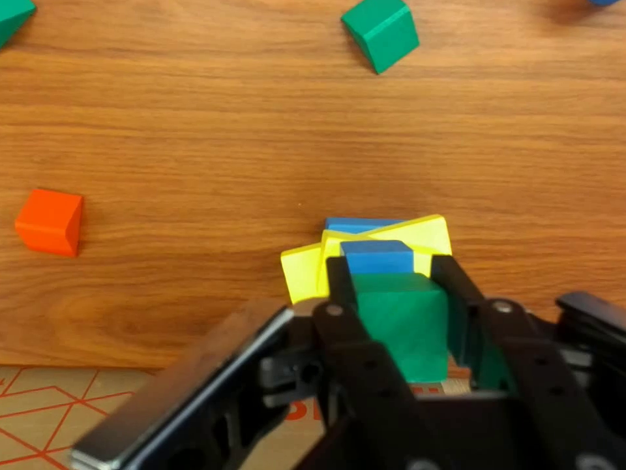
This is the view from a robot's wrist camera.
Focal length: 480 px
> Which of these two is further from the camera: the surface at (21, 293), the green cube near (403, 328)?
surface at (21, 293)
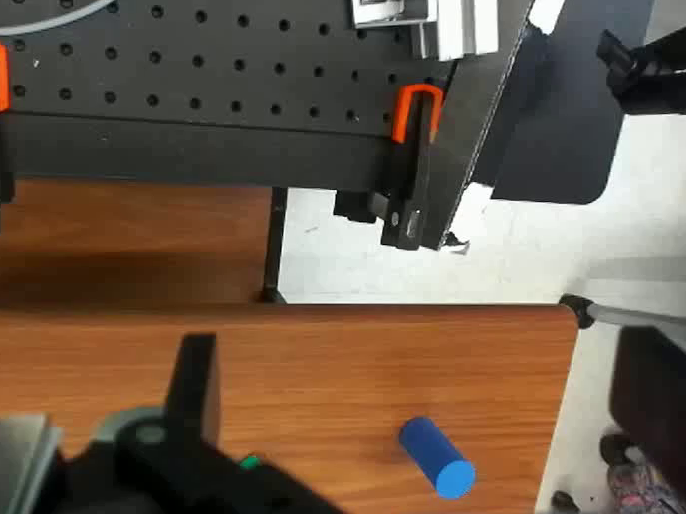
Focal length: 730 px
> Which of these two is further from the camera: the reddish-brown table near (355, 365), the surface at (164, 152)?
reddish-brown table near (355, 365)
